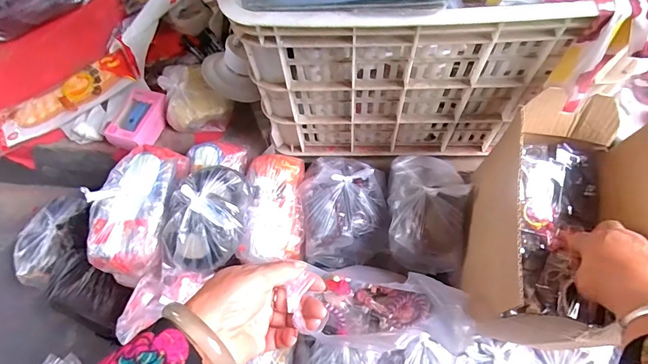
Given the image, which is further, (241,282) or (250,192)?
(250,192)

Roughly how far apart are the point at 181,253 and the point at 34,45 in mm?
625

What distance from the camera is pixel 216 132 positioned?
2.336 feet

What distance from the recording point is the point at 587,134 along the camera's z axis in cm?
49.5

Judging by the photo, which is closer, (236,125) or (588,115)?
(588,115)

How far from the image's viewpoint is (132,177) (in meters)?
0.589

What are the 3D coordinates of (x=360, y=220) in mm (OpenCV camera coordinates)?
(53, 56, 572)

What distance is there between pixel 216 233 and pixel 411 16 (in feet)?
1.217

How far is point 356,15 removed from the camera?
391mm

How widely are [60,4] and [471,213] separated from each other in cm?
91.7

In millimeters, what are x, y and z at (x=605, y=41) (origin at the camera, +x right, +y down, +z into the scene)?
(285, -142, 402)

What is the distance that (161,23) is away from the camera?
0.815 meters

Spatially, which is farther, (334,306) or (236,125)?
(236,125)

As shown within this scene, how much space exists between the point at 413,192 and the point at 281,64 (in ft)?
0.858

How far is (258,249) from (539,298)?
36.7 centimetres

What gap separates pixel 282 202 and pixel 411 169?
20.4 cm

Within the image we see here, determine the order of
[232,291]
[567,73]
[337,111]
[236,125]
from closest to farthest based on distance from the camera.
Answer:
[232,291] → [567,73] → [337,111] → [236,125]

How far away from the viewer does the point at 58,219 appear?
76.1 cm

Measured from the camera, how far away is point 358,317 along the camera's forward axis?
0.536 m

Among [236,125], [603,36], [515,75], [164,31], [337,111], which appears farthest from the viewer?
[164,31]

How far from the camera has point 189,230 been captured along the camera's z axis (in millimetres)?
548

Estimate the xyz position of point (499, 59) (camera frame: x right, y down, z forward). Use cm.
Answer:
(20.6, -14.4, 46.6)

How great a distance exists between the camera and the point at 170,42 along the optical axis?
0.819 m
